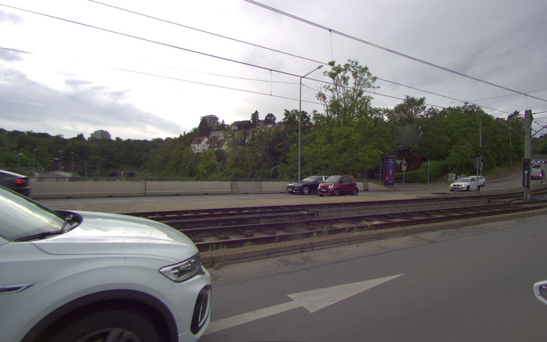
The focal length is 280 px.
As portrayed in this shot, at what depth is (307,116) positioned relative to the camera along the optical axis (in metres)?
51.4

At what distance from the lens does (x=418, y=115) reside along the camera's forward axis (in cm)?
6274

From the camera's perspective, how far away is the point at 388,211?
10.7 metres

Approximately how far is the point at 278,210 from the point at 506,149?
284ft

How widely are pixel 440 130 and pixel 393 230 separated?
75.4 m

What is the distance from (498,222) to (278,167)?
3390cm

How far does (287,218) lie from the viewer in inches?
373

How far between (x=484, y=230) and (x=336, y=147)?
81.1 ft

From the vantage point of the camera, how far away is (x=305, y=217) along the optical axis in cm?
883

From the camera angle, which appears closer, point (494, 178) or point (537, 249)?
point (537, 249)

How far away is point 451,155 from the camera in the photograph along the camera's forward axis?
5123 centimetres

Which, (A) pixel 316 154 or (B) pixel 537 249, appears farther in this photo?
(A) pixel 316 154

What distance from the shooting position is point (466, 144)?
179 feet

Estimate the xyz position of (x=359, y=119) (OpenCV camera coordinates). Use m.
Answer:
(11.83, -6.76, 38.37)

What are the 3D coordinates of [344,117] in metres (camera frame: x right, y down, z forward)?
(9.78, -7.08, 38.38)

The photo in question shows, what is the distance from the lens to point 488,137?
5607 centimetres

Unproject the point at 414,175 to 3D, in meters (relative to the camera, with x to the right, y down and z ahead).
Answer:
(25.91, 0.79, 51.22)

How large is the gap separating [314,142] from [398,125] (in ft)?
103

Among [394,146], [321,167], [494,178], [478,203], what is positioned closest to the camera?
[478,203]

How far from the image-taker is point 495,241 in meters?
6.25

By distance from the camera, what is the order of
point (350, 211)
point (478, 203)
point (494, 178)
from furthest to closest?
point (494, 178) → point (478, 203) → point (350, 211)

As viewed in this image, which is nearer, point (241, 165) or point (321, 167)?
point (321, 167)

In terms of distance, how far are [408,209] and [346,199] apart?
5093 millimetres
